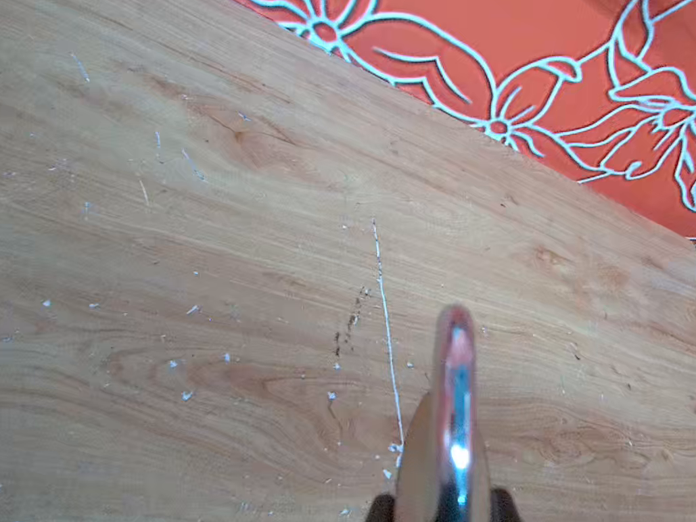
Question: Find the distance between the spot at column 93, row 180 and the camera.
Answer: 30.4 centimetres

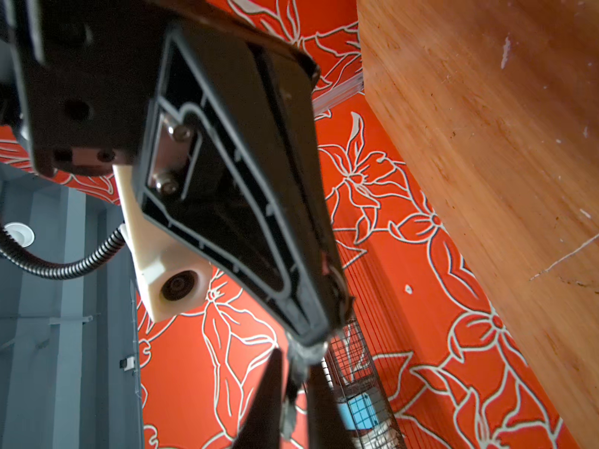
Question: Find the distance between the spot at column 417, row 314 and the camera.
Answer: 60.3 centimetres

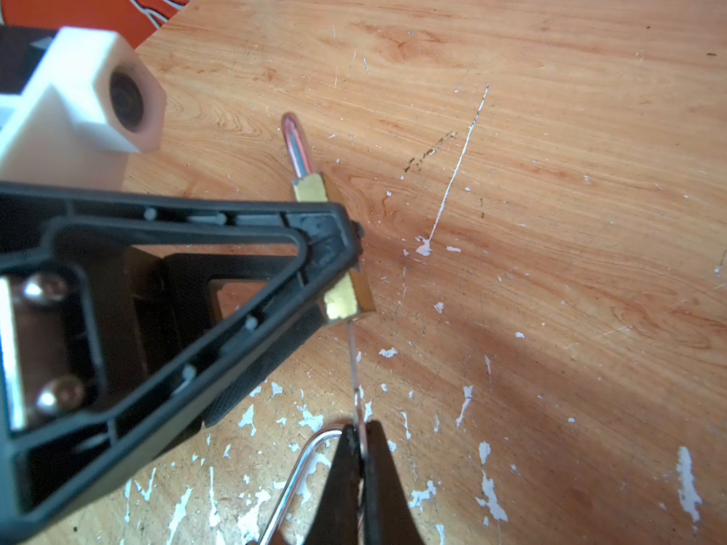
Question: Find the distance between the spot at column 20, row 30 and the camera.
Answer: 10.0 centimetres

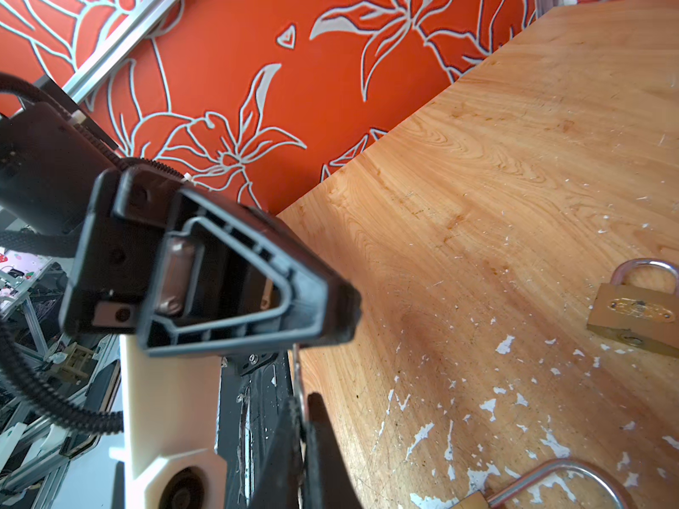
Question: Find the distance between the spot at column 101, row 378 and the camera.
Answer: 59.4 centimetres

